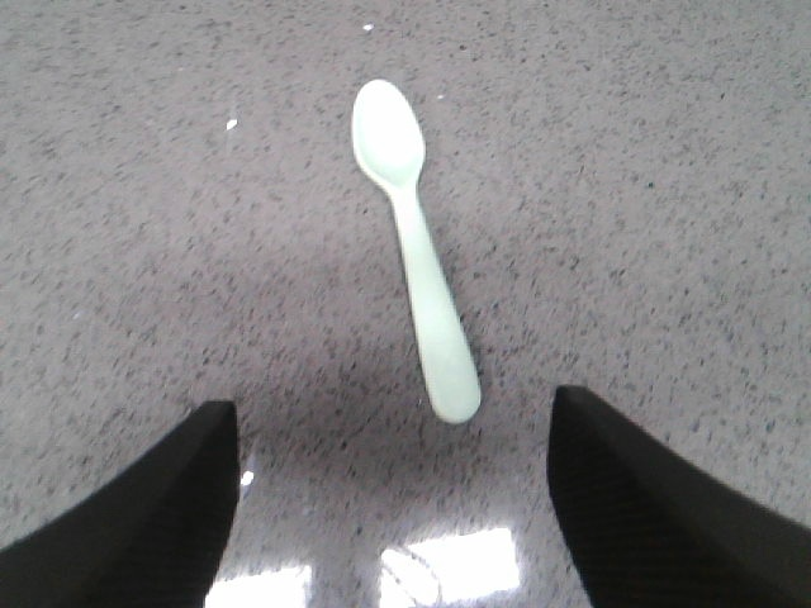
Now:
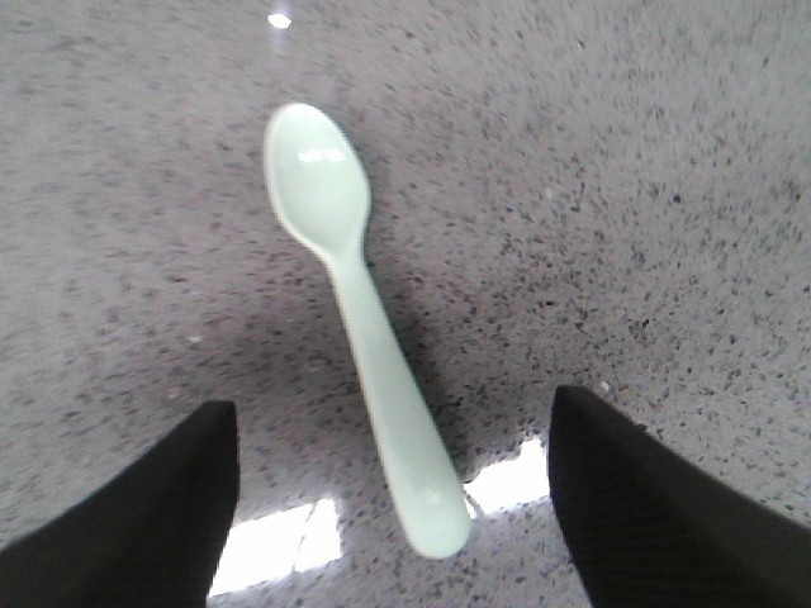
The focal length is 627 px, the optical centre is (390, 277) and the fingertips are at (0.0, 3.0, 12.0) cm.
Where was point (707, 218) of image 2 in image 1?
[673, 202]
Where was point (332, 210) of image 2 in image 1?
[397, 157]
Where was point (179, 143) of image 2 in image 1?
[286, 103]
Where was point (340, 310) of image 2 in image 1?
[396, 227]
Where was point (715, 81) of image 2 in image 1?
[684, 105]
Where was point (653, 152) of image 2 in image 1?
[635, 150]
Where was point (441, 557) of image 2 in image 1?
[456, 422]
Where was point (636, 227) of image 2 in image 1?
[620, 201]
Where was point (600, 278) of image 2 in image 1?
[590, 234]
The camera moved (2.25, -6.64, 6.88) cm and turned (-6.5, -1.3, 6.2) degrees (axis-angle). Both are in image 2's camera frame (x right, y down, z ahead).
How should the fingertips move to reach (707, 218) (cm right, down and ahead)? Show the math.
Match in image 1: (673, 202)
Lens distortion: small
With the camera's turn undone = (673, 202) rotated by (6.5, 1.3, -6.2) degrees = (683, 95)
Disparity in y = 95 - 218 = -123 px
Pixels from centre = 95 - 277 = -182 px
Depth = (focal length * move down - pixels from centre * move ahead) / disparity = (627 * (-6.64) - (-182) * 6.88) / (-123) = (-4163.28 - (-1252.16)) / (-123) = -2911.12 / (-123) = 23.7 cm
Right of the camera = (x - centre x) * depth / focal length = (707 - 390) * 23.7 / 627 = 12.0 cm
Down from the camera = (y - centre y) * depth / focal length = (218 - 277) * 23.7 / 627 = -2.2 cm
From the fingertips = (right, down, depth) - fingertips = (12.0, -2.2, 23.7) - (0.0, 3.0, 12.0) = (12.0, -5.2, 11.7) cm
Between the fingers? no
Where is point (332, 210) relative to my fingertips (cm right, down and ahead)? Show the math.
Match in image 1: (397, 157)
Lens distortion: small
With the camera's turn undone = (397, 157) rotated by (6.5, 1.3, -6.2) degrees = (394, 81)
Disparity in y = 81 - 210 = -129 px
Pixels from centre = 81 - 277 = -196 px
Depth = (focal length * move down - pixels from centre * move ahead) / disparity = (627 * (-6.64) - (-196) * 6.88) / (-129) = (-4163.28 - (-1348.48)) / (-129) = -2814.8 / (-129) = 21.8 cm
Right of the camera = (x - centre x) * depth / focal length = (332 - 390) * 21.8 / 627 = -2.0 cm
Down from the camera = (y - centre y) * depth / focal length = (210 - 277) * 21.8 / 627 = -2.3 cm
From the fingertips = (right, down, depth) - fingertips = (-2.0, -2.3, 21.8) - (0.0, 3.0, 12.0) = (-2.0, -5.3, 9.8) cm
Between the fingers? no
